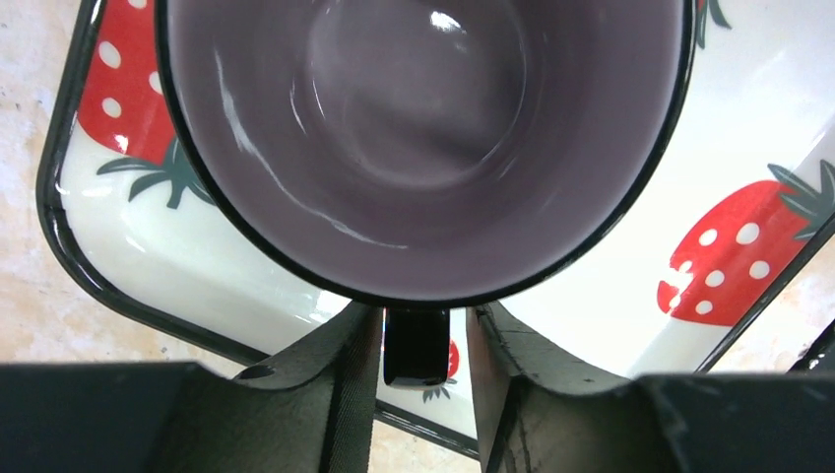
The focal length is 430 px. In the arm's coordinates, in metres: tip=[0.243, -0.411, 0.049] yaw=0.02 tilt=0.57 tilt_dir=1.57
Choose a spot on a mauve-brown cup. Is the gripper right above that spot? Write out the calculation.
Mauve-brown cup: at (424, 138)
Going straight down, the gripper lands at: (424, 291)
Error right in the picture: about 0.000 m
Error up in the picture: about 0.053 m
Picture right, in the arm's axes = (cos(yaw), sin(yaw)) = (cos(0.02), sin(0.02)) = (1.000, 0.020)
Picture up, in the arm's axes = (-sin(yaw), cos(yaw)) = (-0.020, 1.000)
Move = error right * picture right + error up * picture up = 0.000 * (1.000, 0.020) + 0.053 * (-0.020, 1.000) = (-0.001, 0.053) m
Goal = tip + move = (0.243, -0.411) + (-0.001, 0.053) = (0.242, -0.358) m
Length of the move = sqrt((-0.001)^2 + 0.053^2) = 0.053 m
Lined up (within 0.02 m)? 0.053 >= 0.02, so no
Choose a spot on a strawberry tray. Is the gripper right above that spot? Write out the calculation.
Strawberry tray: at (651, 305)
Going straight down, the gripper lands at: (424, 291)
Error right in the picture: about 0.100 m
Error up in the picture: about -0.021 m
Picture right, in the arm's axes = (cos(yaw), sin(yaw)) = (cos(0.02), sin(0.02)) = (1.000, 0.020)
Picture up, in the arm's axes = (-sin(yaw), cos(yaw)) = (-0.020, 1.000)
Move = error right * picture right + error up * picture up = 0.100 * (1.000, 0.020) + (-0.021) * (-0.020, 1.000) = (0.100, -0.019) m
Goal = tip + move = (0.243, -0.411) + (0.100, -0.019) = (0.343, -0.430) m
Length of the move = sqrt(0.100^2 + (-0.019)^2) = 0.102 m
Lined up (within 0.02 m)? 0.102 >= 0.02, so no
